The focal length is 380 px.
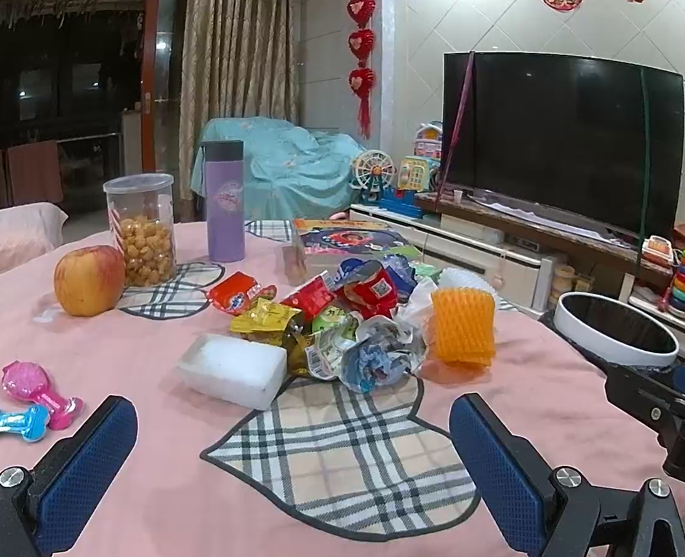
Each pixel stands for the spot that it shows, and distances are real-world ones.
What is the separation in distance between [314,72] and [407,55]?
931 millimetres

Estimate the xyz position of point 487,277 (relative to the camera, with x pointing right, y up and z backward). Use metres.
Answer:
(0.635, 0.006, -1.580)

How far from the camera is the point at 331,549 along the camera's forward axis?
16.8 centimetres

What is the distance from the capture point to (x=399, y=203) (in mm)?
2004

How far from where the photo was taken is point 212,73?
232.2 cm

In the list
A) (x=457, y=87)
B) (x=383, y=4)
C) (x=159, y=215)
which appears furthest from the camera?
(x=383, y=4)

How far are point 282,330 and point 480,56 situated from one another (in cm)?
179.2

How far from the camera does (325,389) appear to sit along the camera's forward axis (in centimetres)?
30.8

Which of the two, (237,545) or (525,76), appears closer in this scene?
(237,545)

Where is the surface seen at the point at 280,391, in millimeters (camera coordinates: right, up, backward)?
(-50, -93, -300)

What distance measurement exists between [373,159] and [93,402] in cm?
207.4

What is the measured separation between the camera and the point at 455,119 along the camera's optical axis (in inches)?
67.46

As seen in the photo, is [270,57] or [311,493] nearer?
[311,493]

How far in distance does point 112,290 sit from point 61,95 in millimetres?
3393

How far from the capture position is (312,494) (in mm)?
205

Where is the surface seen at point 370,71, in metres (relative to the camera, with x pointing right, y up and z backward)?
(0.211, 1.308, -2.155)

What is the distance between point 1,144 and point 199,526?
3.740 metres

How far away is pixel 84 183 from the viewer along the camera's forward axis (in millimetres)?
2974

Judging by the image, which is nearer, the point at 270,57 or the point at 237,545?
the point at 237,545

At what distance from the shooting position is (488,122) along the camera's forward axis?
1.610m

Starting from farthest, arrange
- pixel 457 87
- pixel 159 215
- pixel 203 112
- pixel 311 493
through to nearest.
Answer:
pixel 203 112
pixel 457 87
pixel 159 215
pixel 311 493

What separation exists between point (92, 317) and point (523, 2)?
2.206 metres

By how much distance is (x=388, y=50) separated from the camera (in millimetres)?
2076
